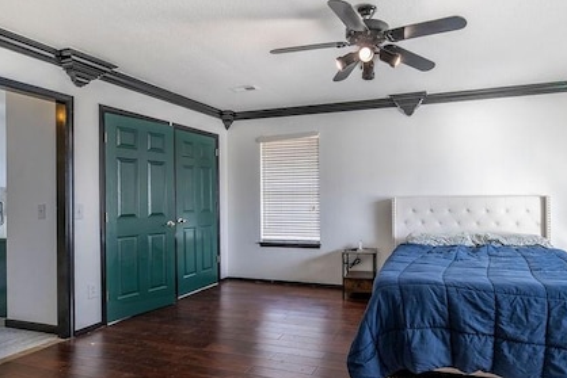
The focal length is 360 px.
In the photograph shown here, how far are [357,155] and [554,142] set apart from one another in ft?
8.03

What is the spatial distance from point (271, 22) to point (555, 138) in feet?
11.6

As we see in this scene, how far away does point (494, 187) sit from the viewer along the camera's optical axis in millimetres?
4111

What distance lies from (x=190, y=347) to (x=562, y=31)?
162 inches

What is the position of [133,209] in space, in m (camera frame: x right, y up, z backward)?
(-1.61, -0.24, -4.35)

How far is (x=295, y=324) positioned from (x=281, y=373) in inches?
40.1

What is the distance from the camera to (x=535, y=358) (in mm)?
1899

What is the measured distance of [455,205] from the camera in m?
4.24

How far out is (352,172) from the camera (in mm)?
4969

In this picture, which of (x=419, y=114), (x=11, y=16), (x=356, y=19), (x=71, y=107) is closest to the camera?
(x=356, y=19)

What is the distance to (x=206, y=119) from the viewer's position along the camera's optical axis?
5555mm

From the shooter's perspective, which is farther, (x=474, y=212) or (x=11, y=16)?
(x=474, y=212)

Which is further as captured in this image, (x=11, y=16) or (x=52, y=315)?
(x=52, y=315)

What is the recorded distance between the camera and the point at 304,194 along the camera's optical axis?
17.5ft

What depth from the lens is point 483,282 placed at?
7.07ft

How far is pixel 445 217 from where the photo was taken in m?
4.29

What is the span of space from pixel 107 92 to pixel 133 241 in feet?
5.30

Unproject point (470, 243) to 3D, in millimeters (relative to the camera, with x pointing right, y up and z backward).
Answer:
(2116, -613, -3734)

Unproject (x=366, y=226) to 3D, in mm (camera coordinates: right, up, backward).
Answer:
(1196, -533, -4863)

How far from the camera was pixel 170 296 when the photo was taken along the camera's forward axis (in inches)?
185

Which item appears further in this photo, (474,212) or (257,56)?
(474,212)

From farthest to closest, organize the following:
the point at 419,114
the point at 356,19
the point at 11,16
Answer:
the point at 419,114
the point at 11,16
the point at 356,19

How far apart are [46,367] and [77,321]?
0.70 metres
